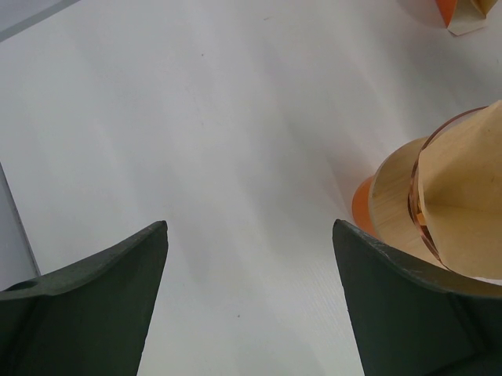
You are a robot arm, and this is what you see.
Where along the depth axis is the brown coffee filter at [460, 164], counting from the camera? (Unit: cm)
about 22.8 cm
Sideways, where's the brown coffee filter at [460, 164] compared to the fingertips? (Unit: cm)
right by 15.8 cm
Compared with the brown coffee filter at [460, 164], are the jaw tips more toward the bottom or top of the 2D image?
bottom
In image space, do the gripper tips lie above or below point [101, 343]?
above
